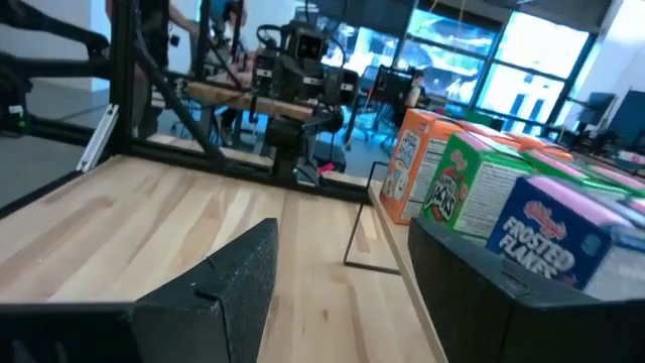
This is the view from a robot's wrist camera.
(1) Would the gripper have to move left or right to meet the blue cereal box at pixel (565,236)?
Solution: Right.
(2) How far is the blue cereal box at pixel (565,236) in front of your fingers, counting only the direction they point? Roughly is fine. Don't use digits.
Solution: Sixty-one millimetres.
